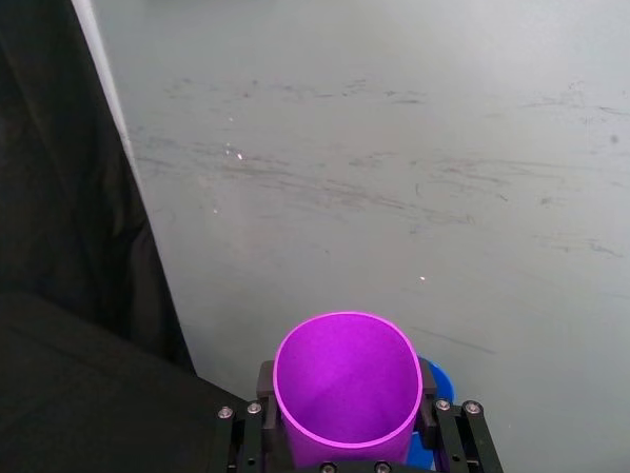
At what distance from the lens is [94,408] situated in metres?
0.455

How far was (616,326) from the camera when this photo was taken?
455 millimetres

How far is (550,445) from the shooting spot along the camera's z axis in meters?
0.568

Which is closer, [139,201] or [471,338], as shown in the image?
[471,338]

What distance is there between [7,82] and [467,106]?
26.58 inches

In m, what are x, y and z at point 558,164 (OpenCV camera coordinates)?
(0.251, -0.074, 0.426)

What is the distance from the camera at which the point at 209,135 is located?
704 millimetres

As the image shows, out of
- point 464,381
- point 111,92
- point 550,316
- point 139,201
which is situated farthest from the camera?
point 139,201

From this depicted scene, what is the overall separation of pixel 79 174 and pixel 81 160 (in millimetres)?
25

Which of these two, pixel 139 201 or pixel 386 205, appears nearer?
pixel 386 205

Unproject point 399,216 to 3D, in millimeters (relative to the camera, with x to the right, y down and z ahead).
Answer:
(113, -27, 556)

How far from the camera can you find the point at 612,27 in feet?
1.186

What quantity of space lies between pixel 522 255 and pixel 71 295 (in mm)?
780

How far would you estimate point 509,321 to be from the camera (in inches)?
20.75

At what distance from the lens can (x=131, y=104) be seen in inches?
31.01

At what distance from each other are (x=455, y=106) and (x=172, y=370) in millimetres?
452

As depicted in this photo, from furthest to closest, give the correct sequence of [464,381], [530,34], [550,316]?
[464,381]
[550,316]
[530,34]

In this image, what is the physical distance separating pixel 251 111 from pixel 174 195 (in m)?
0.293

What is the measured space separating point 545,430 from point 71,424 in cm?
59.6

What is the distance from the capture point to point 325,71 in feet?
1.751

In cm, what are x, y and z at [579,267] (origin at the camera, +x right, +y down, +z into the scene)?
(29.1, 3.4, 45.2)

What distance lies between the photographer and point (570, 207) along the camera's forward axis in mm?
435

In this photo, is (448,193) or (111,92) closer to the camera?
(448,193)
